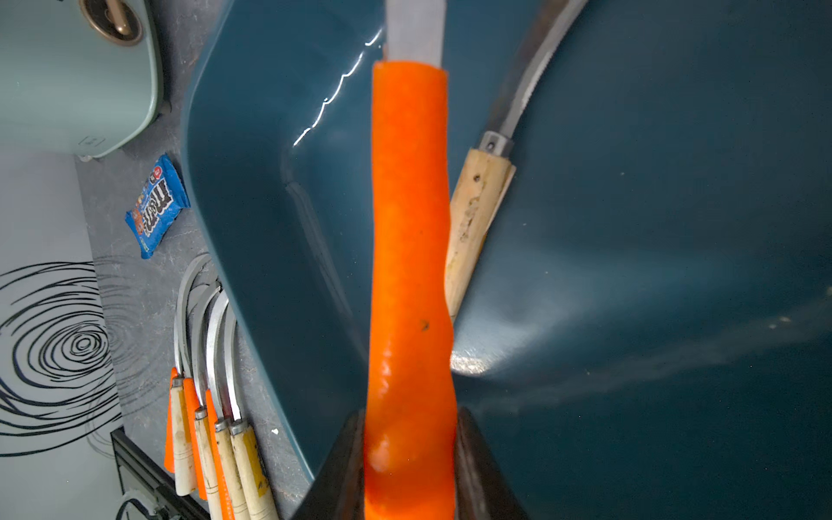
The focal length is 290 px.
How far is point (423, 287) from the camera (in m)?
0.07
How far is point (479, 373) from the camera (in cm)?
16.9
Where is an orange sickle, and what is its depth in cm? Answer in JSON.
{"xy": [411, 399], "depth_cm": 7.1}
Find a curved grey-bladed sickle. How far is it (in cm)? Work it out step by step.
Position in the image: (215, 360)
Edges: (216, 299), (219, 419)
Apparent span = sqrt((219 - 216)**2 + (419 - 299)**2) = 120 px
Actual span ~ 13.3 cm
Distance from the camera = focal length * actual span / apparent span = 290 * 13.3 / 120 = 32.1 cm
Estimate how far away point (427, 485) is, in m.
0.07
